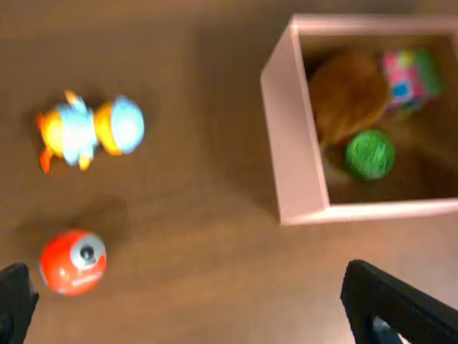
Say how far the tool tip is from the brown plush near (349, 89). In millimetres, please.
Roughly 311 millimetres
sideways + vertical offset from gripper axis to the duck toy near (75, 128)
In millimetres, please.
Left 118 millimetres, down 41 millimetres
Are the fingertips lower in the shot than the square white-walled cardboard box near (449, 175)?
Yes
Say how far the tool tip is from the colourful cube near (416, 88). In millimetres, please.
Roughly 384 millimetres
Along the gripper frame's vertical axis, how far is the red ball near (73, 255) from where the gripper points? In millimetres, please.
Down 122 millimetres
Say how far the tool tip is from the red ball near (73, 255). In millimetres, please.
Roughly 216 millimetres
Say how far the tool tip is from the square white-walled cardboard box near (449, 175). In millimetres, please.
Roughly 392 millimetres
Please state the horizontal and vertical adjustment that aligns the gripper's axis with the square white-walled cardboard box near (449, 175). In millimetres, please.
Right 288 millimetres, down 97 millimetres
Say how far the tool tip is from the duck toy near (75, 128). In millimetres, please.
Roughly 273 millimetres
